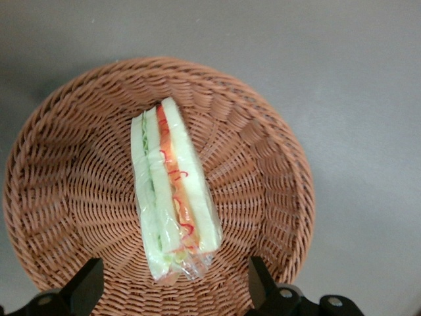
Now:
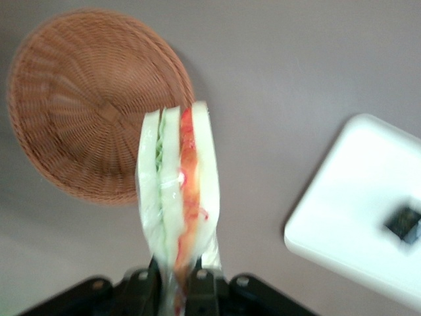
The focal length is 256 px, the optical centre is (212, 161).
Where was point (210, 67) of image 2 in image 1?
[323, 152]
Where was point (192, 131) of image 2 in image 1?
moved
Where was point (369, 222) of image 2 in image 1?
out of view
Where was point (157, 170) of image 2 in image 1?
moved
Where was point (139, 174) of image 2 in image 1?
moved
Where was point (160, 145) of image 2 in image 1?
moved
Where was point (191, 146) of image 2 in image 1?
moved
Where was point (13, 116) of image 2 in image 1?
[12, 212]
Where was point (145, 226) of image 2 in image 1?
moved
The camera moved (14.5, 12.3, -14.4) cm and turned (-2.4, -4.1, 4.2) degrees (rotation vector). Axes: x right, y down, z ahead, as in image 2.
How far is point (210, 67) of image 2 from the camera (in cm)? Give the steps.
Same point in image 1: (323, 152)
Lens distortion: small
Corrected for the turn = (323, 152) rotated by (2.4, 4.1, -4.2) degrees = (344, 132)
Disparity in x = 344 - 210 = 134 px
Pixels from centre = 344 - 212 = 132 px
Depth = (focal length × move right - pixels from centre × move ahead) / disparity = (256 × 14.5 - 132 × (-14.4)) / 134 = (3712 - (-1900.8)) / 134 = 5612.8 / 134 = 41.9 cm
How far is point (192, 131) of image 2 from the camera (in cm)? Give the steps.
Same point in image 1: it moved, so can't triangulate
Estimated depth ≈ 15.3 cm
